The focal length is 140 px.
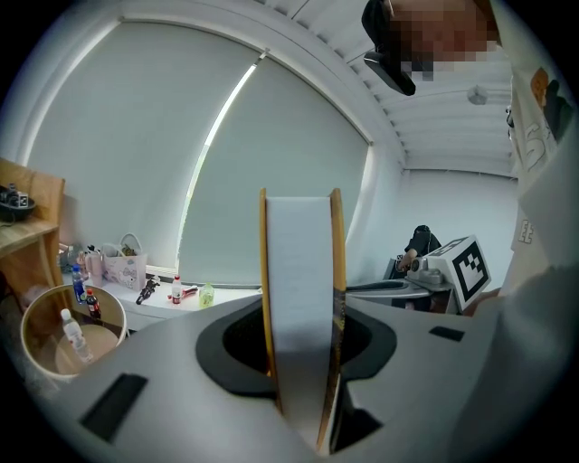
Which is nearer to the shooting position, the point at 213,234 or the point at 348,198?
the point at 213,234

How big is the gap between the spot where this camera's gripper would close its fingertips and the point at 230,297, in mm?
1148

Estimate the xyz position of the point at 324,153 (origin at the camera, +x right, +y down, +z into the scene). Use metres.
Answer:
(0.343, -0.777, 1.284)

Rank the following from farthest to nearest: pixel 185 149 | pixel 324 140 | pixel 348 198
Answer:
pixel 348 198
pixel 324 140
pixel 185 149

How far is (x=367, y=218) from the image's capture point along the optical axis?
1.636 metres

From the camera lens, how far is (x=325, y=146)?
1.274 m

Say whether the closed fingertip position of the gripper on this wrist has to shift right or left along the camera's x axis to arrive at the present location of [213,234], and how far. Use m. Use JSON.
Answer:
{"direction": "left", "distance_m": 0.563}

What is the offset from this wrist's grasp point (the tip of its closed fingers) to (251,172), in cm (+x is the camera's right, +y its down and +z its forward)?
(-30.7, -47.6, 85.0)

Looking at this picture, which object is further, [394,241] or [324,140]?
[394,241]

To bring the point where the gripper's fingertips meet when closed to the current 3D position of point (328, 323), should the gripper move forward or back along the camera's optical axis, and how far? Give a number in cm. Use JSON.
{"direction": "back", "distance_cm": 3.6}

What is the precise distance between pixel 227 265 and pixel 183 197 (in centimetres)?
59.8

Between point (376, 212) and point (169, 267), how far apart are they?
2377 millimetres

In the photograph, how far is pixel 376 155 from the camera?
1.633 meters

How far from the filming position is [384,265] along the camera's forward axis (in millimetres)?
2224

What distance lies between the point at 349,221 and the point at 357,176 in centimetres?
61.0

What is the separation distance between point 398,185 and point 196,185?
2883mm

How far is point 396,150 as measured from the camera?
5.847 ft

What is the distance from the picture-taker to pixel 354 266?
167.2cm

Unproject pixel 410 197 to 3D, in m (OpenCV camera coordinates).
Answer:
(2.184, -0.568, 2.005)

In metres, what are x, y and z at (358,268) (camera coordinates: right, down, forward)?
(0.930, 0.546, 1.728)

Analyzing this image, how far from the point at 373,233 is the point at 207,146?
6.869ft

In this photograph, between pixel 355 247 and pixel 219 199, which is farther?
pixel 355 247

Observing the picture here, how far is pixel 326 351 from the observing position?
0.073m

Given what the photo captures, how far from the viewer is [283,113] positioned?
3.206 feet

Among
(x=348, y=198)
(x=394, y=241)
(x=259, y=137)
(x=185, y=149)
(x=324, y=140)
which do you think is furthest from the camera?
(x=394, y=241)

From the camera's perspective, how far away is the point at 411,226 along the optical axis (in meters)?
1.954

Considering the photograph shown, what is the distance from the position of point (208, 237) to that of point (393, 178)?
261.8 centimetres
